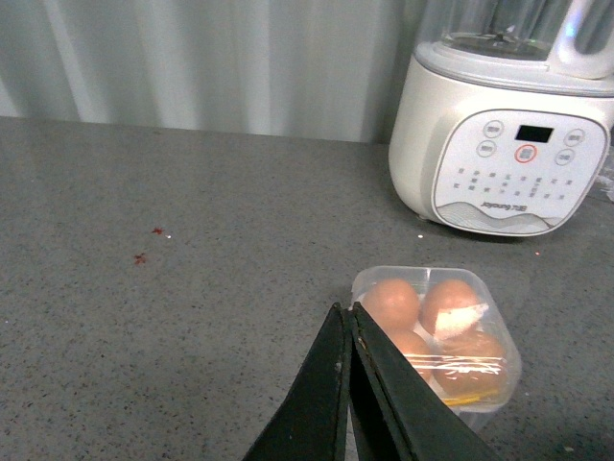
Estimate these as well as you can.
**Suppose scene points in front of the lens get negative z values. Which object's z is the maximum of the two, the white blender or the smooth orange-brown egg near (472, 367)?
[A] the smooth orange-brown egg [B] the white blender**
[A]

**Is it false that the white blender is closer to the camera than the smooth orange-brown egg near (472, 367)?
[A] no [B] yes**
[B]

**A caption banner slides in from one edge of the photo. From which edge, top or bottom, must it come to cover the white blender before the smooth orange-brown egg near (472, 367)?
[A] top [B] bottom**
[A]

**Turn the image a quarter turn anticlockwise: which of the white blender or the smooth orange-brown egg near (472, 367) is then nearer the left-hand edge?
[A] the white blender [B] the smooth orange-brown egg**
[A]

